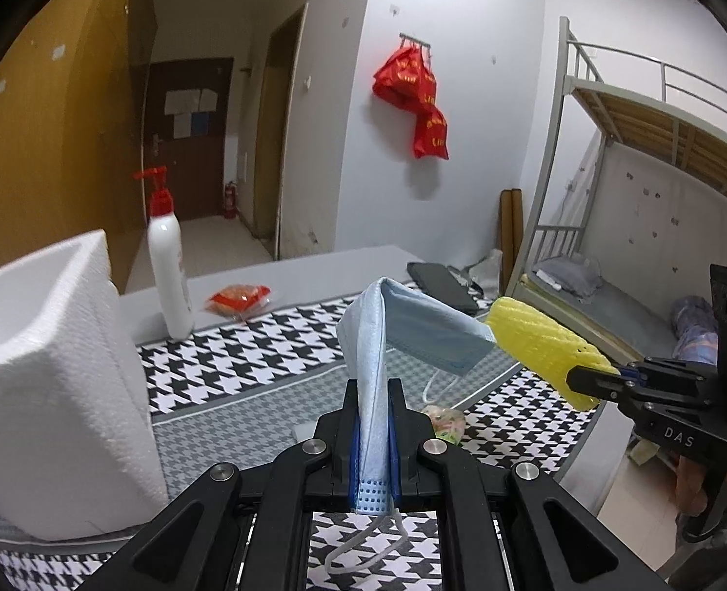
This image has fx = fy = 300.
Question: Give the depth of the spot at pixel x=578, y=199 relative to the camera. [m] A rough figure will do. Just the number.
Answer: 1.7

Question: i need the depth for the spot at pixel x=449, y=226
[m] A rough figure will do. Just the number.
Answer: 1.9

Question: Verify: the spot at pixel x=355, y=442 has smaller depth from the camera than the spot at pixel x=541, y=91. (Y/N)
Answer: Y

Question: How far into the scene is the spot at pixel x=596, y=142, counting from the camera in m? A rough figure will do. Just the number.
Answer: 1.4

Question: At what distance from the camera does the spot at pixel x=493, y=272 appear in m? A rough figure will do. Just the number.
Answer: 2.1

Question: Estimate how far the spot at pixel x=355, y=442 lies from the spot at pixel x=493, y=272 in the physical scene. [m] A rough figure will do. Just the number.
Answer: 2.2

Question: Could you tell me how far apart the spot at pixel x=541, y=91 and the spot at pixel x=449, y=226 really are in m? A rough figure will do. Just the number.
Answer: 1.5

